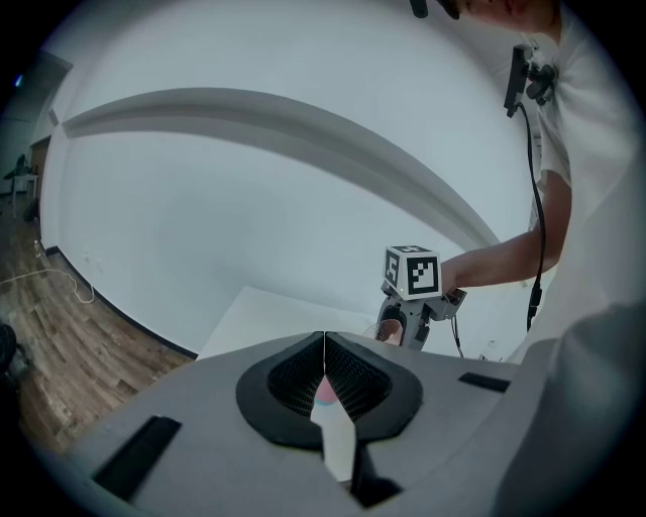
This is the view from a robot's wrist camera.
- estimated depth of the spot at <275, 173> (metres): 0.557
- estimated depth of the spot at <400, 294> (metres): 0.202
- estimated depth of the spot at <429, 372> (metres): 0.051
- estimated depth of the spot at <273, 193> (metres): 0.577
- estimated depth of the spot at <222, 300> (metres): 0.653
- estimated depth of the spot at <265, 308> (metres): 0.520
